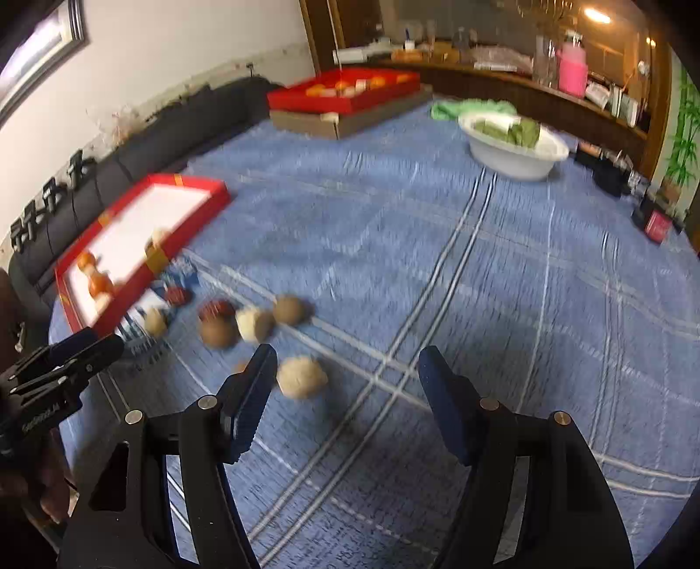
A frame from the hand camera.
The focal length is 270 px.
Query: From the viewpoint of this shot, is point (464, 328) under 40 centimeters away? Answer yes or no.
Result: yes
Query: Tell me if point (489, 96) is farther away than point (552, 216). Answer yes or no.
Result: yes
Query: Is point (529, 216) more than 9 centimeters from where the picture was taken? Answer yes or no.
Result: yes
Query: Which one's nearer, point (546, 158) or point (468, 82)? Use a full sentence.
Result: When point (546, 158) and point (468, 82) are compared by distance to the camera, the closer is point (546, 158).
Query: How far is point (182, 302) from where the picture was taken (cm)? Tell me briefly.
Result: Measured from the camera, point (182, 302) is 20.8 centimeters away.
